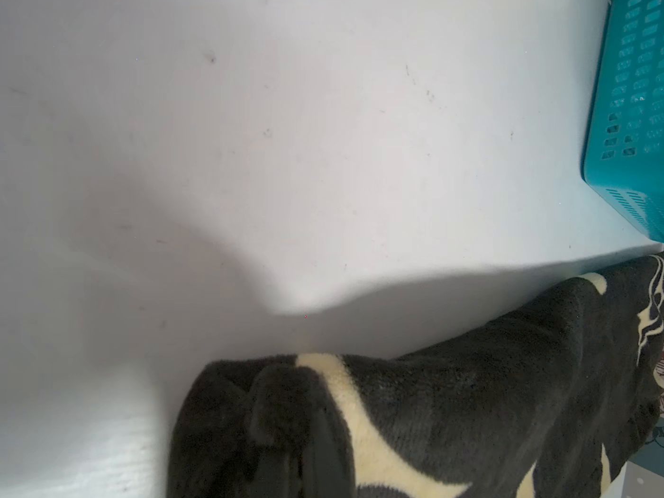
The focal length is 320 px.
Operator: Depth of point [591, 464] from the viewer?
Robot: 35.4 cm
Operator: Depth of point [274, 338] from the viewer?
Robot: 12.5 cm
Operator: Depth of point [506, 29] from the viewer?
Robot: 20.8 cm
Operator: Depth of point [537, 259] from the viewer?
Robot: 26.9 cm
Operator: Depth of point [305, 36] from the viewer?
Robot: 11.9 cm
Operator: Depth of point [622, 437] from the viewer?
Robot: 43.5 cm
